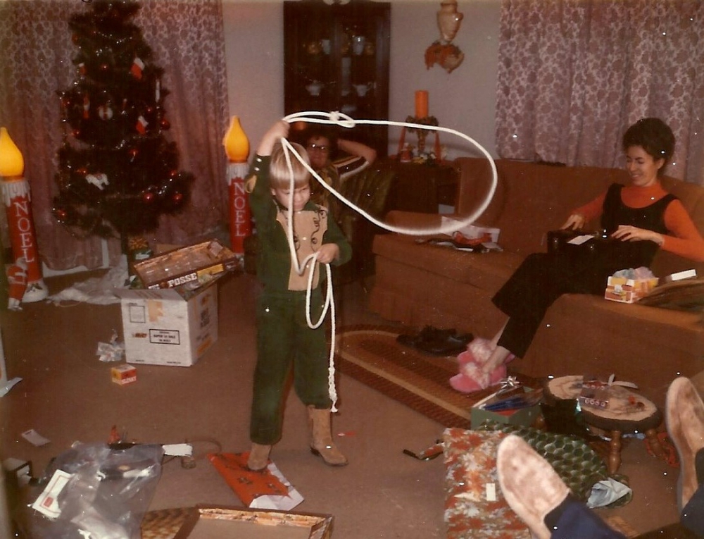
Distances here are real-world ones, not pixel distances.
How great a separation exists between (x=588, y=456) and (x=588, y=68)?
2.21 metres

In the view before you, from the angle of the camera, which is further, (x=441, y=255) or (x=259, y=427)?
(x=441, y=255)

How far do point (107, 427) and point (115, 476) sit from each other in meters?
0.50

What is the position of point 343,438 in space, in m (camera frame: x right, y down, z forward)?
(-0.03, 0.58, 2.33)

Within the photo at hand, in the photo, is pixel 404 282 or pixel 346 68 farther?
pixel 346 68

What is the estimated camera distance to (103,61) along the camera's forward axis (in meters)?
3.43

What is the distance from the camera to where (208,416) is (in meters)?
2.48

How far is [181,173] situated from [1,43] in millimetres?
1146

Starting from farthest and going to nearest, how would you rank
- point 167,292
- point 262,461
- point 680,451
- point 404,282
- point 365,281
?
1. point 365,281
2. point 404,282
3. point 167,292
4. point 262,461
5. point 680,451

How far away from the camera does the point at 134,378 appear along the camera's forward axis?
278 cm

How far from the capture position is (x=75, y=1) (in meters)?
3.68

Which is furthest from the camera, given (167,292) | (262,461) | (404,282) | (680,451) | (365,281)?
(365,281)

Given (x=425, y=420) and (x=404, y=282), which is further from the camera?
(x=404, y=282)

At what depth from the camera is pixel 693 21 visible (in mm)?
3006

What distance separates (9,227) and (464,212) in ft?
7.99

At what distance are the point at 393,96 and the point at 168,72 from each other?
152 centimetres

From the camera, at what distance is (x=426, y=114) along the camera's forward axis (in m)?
4.30

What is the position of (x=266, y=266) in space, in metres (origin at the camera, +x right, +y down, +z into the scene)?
(-0.25, -0.01, 1.96)

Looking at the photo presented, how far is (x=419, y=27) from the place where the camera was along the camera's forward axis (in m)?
4.45

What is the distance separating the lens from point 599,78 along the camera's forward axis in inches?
134

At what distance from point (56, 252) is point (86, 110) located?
1.03 metres

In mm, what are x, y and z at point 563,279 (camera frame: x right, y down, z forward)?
(823, 38, 2646)

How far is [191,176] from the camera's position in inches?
150
